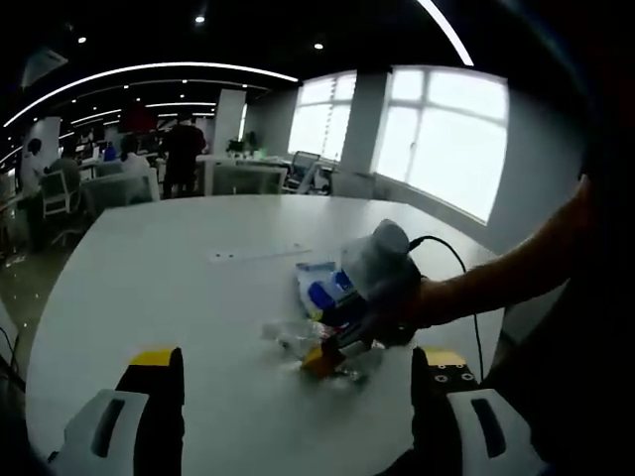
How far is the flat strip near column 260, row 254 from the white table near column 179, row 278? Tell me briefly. roughly 20.1 cm
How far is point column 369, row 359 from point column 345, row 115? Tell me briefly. roughly 354.1 cm
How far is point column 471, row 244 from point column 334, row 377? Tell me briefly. roughly 102.6 cm
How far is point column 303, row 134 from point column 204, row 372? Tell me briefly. roughly 446.4 cm
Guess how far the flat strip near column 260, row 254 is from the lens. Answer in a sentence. It's about 49.7 cm away.
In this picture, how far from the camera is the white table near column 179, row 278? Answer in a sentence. It's about 37.6 cm away.
